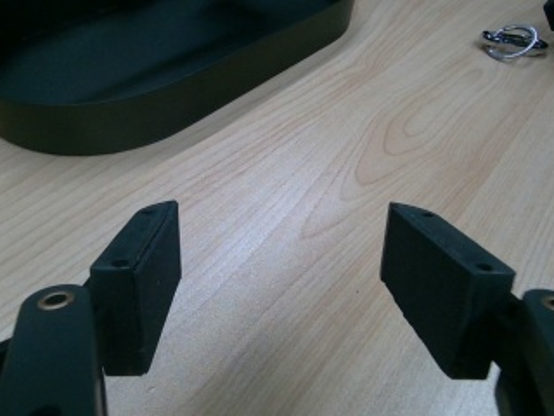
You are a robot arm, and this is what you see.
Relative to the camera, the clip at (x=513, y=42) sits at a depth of 29.7 centimetres.
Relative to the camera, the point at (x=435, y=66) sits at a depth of 27.0 centimetres.
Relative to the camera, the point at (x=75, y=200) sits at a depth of 16.6 centimetres.
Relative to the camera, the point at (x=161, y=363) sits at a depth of 12.6 centimetres.
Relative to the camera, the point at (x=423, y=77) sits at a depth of 26.0 centimetres.
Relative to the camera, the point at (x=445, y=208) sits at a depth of 18.4 centimetres.
